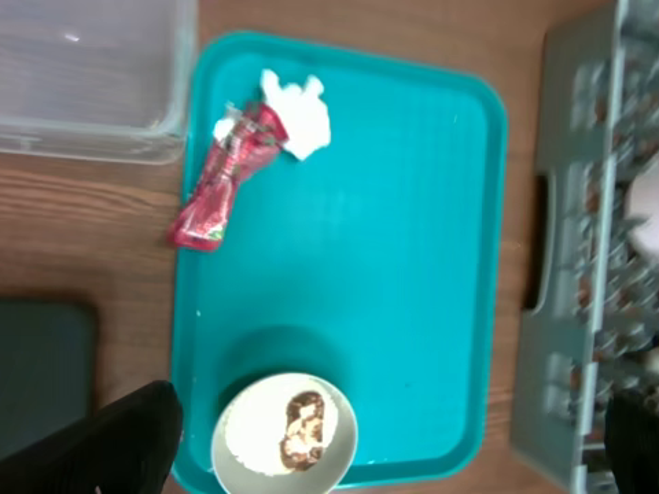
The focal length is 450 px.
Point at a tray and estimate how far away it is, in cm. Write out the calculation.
Position in the image: (341, 294)
Endpoints: (179, 259), (495, 282)
Size in pixels = √((495 − 179)² + (282 − 259)²) = 317 px
Actual size ≈ 30.5 cm
Distance from the camera = focal length × actual size ÷ size in pixels = 450 × 30.5 ÷ 317 = 43.3 cm
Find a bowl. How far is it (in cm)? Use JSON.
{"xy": [286, 384], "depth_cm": 40.2}
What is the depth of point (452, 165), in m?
0.465
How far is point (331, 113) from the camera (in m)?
0.423
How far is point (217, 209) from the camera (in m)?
0.371
